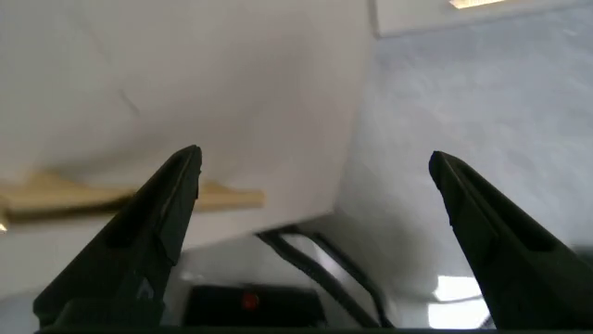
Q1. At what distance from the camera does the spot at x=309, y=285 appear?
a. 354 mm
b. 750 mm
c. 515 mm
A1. c.

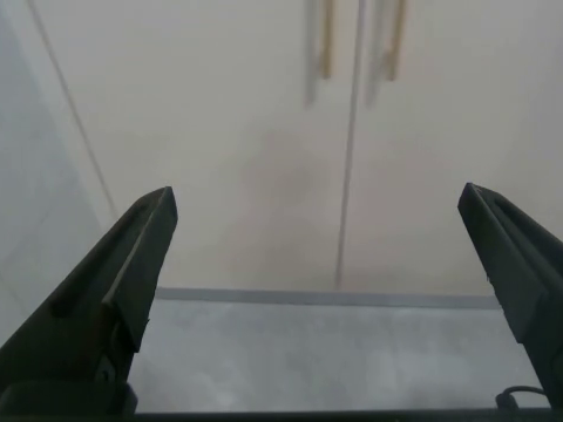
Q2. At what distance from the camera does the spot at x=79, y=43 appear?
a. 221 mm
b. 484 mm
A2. b.

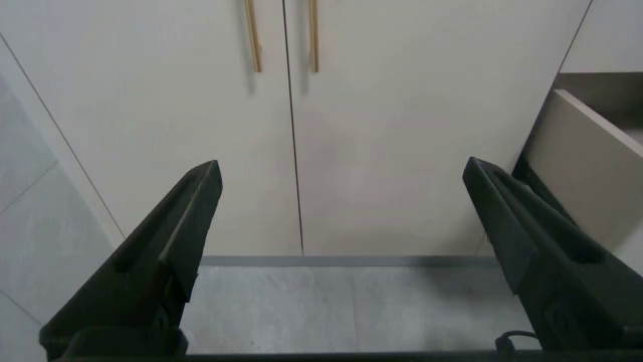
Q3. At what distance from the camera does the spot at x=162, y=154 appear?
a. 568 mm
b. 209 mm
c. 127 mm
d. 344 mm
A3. a.

